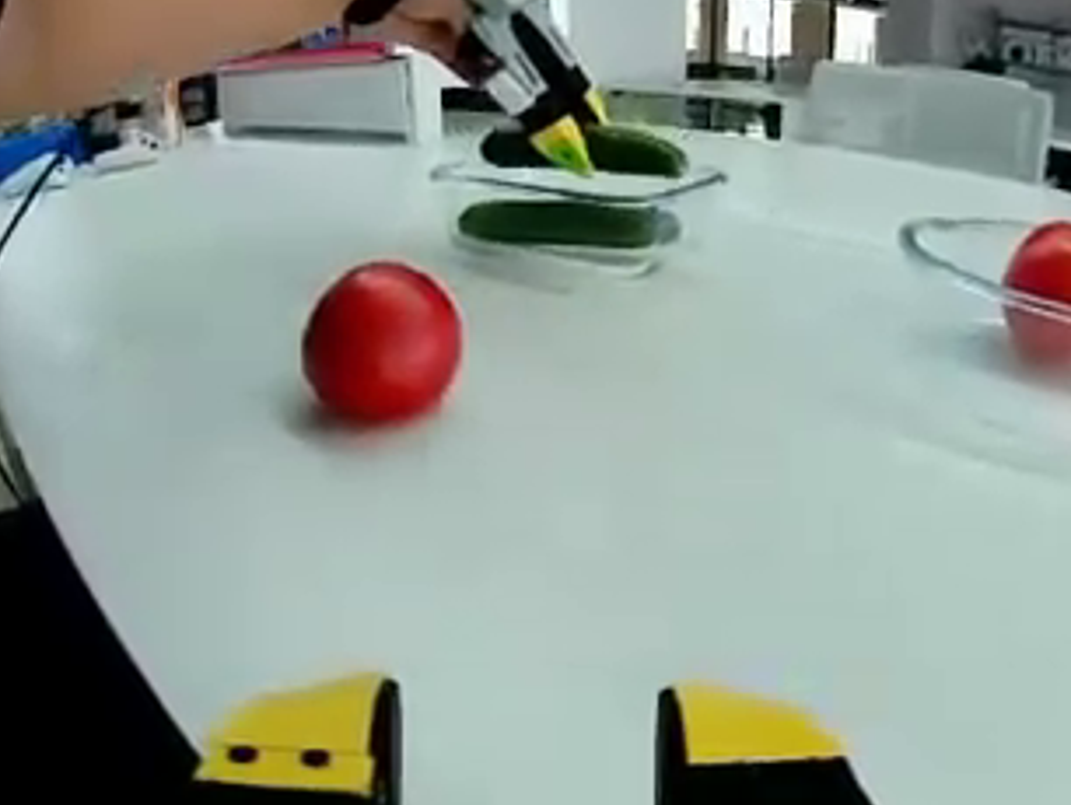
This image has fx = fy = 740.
Q: Picture a shutter sliding down over the image from the top. Which gets covered first: the dark green cucumber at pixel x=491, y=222 or the red tomato at pixel x=383, y=344?
A: the dark green cucumber
Q: If the image were cropped to keep only x < width / 2, would the part of the bowl at pixel x=967, y=250 be cut out?
A: yes
Q: Plotting raw top-origin pixel (x, y) centers on a standard y-up chart, which point sits nearer the chart's bottom, the red tomato at pixel x=383, y=344 or the dark green cucumber?
A: the dark green cucumber
Q: Would the camera flash's light be stronger by the time it reached the dark green cucumber than at the red tomato at pixel x=383, y=344?
A: no
Q: Would the camera flash's light be stronger by the time it reached the red tomato at pixel x=383, y=344 than at the dark green cucumber?
A: yes
